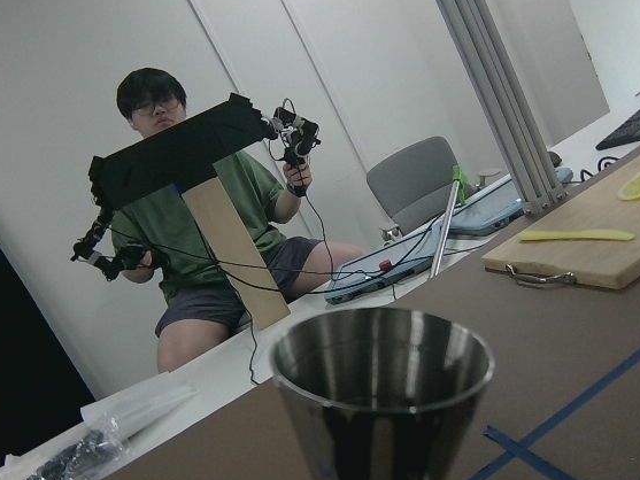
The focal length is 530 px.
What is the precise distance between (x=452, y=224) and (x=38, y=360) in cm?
183.5

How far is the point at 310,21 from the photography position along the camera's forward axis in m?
2.735

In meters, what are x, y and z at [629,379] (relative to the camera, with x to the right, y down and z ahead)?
(0.238, 0.108, 0.404)

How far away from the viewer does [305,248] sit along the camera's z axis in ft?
5.540

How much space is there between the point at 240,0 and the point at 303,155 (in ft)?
4.948

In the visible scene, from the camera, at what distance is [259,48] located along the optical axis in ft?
8.722

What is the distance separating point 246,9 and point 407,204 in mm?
1235

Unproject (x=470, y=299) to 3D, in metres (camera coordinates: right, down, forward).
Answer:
(0.192, 0.075, 0.675)

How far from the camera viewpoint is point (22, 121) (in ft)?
7.678

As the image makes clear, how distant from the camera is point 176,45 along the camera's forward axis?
2.536 metres

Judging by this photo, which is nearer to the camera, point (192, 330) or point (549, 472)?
point (549, 472)

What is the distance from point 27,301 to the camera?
87.50 inches

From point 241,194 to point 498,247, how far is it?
116.1cm

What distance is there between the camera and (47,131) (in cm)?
237.1

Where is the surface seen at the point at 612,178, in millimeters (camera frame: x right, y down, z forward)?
(436, -91, 784)

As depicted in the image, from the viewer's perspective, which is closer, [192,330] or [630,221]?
[630,221]

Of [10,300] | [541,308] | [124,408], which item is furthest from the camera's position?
[10,300]

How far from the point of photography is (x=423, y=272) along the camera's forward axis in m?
1.159

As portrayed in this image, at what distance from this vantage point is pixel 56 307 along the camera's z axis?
7.843 ft

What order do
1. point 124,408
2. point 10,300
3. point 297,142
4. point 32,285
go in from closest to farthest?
point 124,408, point 297,142, point 10,300, point 32,285

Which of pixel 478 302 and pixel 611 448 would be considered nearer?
pixel 611 448

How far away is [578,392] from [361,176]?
2.473 metres

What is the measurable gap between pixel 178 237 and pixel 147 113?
1.292 ft
